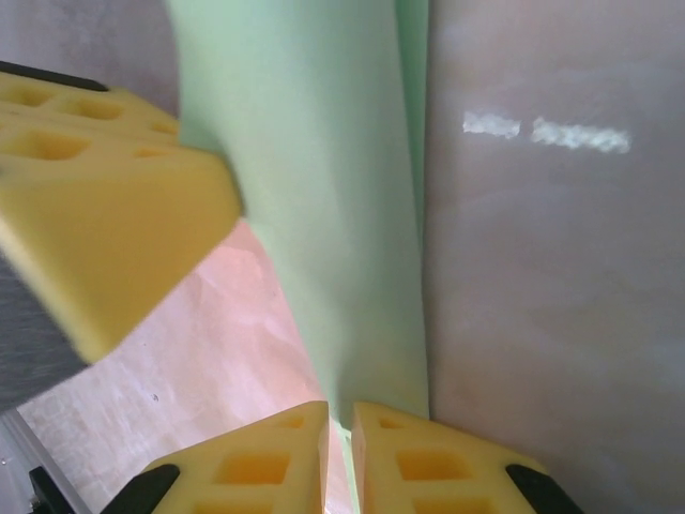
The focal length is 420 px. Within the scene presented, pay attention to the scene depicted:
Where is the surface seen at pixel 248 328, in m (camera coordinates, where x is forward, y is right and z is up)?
(0.111, -0.025, -0.018)

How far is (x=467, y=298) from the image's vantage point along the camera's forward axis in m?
0.07

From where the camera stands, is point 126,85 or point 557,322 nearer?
point 557,322

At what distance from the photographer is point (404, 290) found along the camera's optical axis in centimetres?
7.6

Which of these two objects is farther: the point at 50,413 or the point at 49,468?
the point at 49,468

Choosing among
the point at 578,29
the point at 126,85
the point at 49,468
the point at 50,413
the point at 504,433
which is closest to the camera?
the point at 578,29

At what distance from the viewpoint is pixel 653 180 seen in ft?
0.16

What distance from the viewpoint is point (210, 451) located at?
0.223 ft

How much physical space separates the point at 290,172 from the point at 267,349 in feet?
0.16

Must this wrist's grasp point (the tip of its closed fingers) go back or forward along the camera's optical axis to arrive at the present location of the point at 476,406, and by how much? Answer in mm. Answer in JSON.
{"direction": "back", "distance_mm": 20}

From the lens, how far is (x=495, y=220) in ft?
0.20

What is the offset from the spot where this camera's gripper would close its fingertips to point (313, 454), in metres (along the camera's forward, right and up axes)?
(-0.026, -0.005, 0.004)

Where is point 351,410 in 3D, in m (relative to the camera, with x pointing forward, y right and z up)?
(0.093, 0.002, -0.033)

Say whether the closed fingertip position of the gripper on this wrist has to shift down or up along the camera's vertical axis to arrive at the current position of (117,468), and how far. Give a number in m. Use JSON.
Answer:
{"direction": "down", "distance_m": 0.078}

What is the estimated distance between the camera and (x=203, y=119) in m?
0.08

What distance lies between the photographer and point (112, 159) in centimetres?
6.3

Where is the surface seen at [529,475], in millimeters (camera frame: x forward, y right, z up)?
(60, 27, -31)

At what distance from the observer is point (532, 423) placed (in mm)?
67

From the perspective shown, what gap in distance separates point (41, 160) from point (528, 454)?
9.0 centimetres

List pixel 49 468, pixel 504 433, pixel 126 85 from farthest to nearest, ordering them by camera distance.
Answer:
pixel 49 468
pixel 126 85
pixel 504 433

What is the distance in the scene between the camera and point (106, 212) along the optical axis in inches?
2.40

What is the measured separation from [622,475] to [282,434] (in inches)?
2.08

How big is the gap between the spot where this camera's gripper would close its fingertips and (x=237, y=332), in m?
0.04

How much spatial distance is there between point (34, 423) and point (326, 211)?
400 millimetres

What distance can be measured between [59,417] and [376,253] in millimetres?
309

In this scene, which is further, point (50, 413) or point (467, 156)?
point (50, 413)

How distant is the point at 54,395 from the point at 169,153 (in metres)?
0.28
